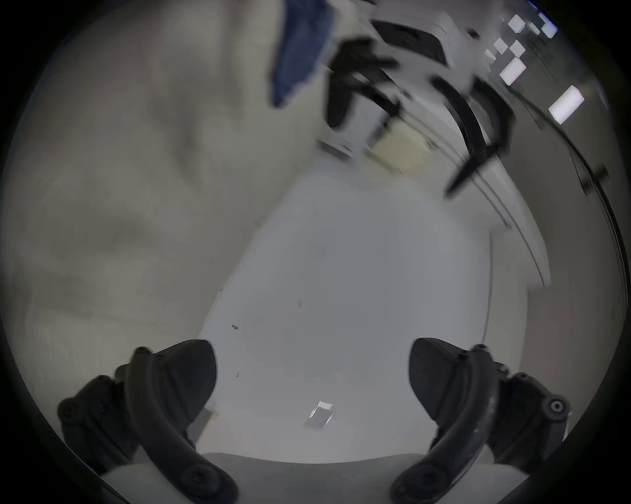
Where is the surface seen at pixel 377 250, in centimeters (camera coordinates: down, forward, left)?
(-1.4, 141.4, -48.6)

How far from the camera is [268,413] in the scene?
2.919 feet

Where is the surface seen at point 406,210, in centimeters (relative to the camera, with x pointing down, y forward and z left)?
(-40.6, 163.2, -86.6)

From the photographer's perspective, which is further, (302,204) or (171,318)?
(302,204)

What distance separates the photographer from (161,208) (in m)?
0.288

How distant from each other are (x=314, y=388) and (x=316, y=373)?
0.113m

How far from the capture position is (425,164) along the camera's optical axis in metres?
1.338

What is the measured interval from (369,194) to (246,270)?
1203 mm

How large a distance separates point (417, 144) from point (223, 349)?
2.107 meters

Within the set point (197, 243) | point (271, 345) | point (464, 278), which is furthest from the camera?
point (464, 278)

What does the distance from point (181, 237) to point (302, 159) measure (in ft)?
2.598

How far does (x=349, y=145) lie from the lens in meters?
1.352

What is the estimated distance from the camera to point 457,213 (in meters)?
1.876

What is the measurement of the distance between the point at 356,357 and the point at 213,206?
1225 mm

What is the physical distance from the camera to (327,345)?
1.122 meters

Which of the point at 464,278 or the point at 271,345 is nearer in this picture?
the point at 271,345

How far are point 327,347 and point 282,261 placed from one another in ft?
2.116

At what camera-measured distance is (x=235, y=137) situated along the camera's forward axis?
1.235ft

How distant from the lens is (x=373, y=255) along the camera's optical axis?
139.2cm

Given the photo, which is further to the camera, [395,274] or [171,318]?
[395,274]

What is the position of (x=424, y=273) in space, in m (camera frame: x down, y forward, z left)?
(0.187, 1.467, -0.956)

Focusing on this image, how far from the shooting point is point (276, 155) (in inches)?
25.53

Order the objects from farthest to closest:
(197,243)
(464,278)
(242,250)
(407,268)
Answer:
1. (464,278)
2. (407,268)
3. (242,250)
4. (197,243)
